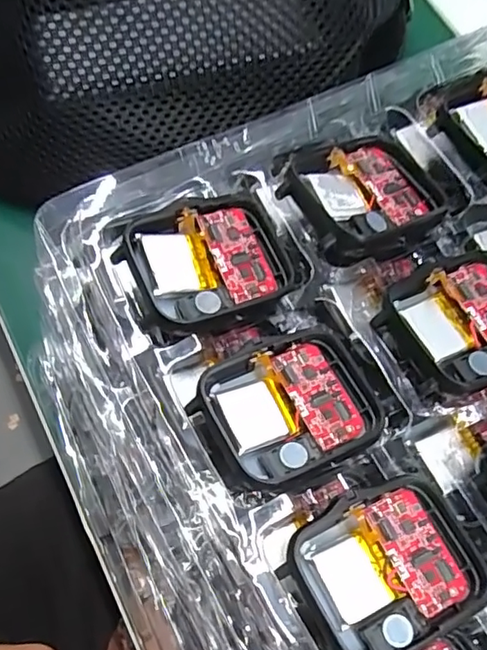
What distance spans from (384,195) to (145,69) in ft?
0.44

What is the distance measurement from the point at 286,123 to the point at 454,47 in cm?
6.6

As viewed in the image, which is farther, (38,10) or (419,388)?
(38,10)

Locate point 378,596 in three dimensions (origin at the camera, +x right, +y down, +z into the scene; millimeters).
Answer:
(33, 66, 118)

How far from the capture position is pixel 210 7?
10.10 inches

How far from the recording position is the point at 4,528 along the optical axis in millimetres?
424

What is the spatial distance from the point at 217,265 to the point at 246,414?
4.6cm

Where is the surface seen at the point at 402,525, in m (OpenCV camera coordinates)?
(0.040, 0.051, 0.127)

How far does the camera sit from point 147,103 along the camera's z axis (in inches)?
10.54

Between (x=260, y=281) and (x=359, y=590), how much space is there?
0.09m

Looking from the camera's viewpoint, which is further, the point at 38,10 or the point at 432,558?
the point at 38,10

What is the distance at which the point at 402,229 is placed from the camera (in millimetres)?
171

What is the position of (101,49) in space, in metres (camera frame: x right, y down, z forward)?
(-0.058, -0.103, 0.252)

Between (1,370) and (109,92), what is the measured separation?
840mm

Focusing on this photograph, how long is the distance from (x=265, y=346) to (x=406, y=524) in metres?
0.06

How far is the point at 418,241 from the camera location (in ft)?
0.58

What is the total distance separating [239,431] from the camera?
137mm

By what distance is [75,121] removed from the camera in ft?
0.86

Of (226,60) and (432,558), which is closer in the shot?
(432,558)

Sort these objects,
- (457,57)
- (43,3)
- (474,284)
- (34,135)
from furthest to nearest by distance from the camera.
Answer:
(34,135), (43,3), (457,57), (474,284)

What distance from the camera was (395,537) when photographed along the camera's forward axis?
0.410ft

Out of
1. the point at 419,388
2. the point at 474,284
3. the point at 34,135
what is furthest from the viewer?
the point at 34,135

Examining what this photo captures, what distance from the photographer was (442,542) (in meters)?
0.13
